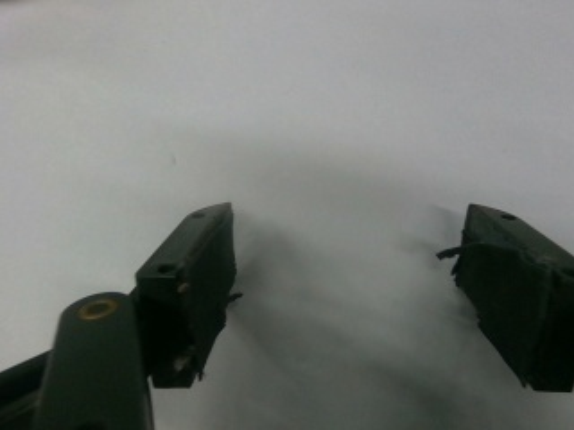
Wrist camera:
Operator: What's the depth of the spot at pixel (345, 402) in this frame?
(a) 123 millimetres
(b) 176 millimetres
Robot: (a)
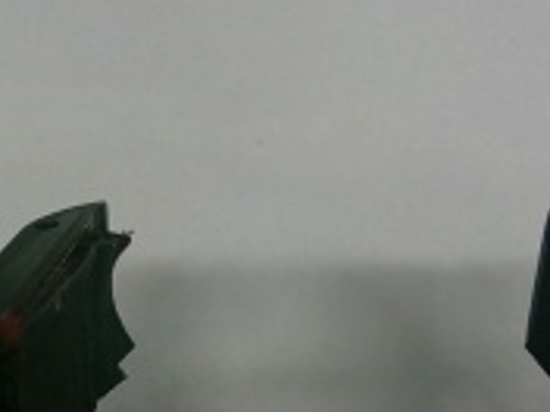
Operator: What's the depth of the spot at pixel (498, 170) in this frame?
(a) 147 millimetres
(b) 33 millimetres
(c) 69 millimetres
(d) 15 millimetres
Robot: (a)
